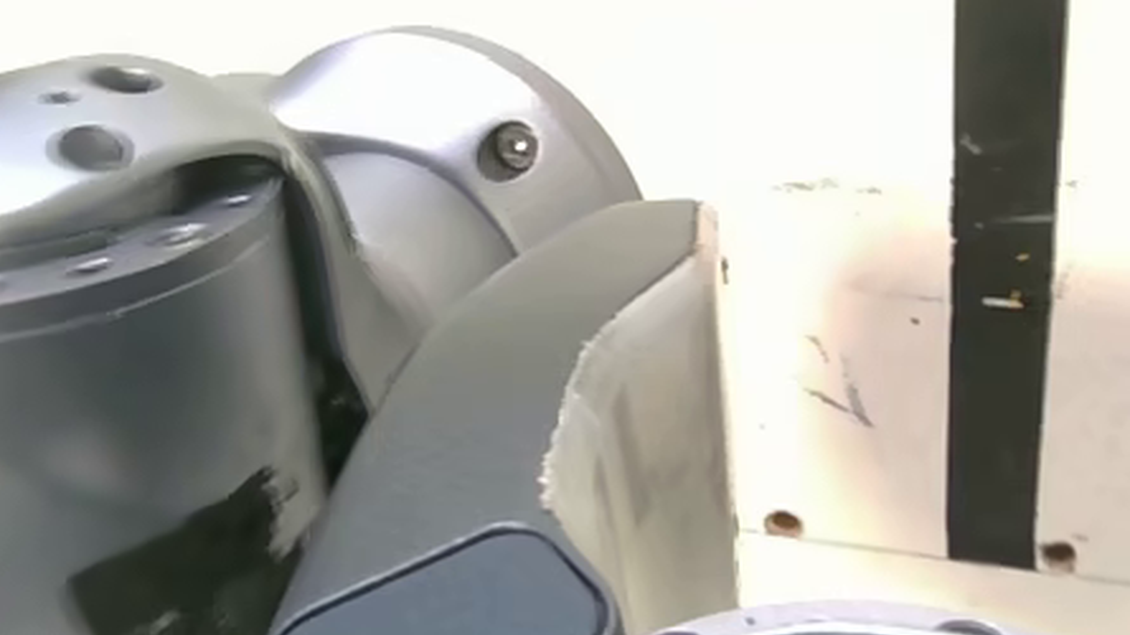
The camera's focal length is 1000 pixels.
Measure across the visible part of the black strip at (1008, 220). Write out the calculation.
True size ≈ 1.9 cm
Edges: (954, 218), (1053, 222)
Apparent size = √((1053 - 954)² + (222 - 218)²) = 99 px
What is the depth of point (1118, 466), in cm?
21.3
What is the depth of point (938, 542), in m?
0.236
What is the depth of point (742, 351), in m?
0.229
